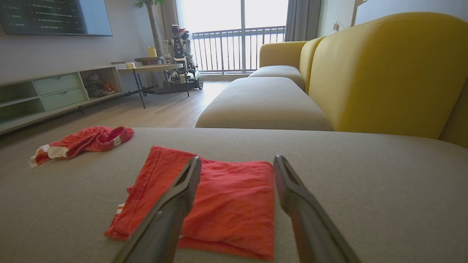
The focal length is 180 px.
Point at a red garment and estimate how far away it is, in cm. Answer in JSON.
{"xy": [96, 139], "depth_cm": 45.2}
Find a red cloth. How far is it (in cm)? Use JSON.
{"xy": [228, 227], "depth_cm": 21.0}
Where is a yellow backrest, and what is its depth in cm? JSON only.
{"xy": [390, 63], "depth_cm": 52.2}
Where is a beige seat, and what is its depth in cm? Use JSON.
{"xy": [264, 102], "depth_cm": 86.1}
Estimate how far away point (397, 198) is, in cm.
26.0
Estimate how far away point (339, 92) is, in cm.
69.9
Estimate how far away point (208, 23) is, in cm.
382.8
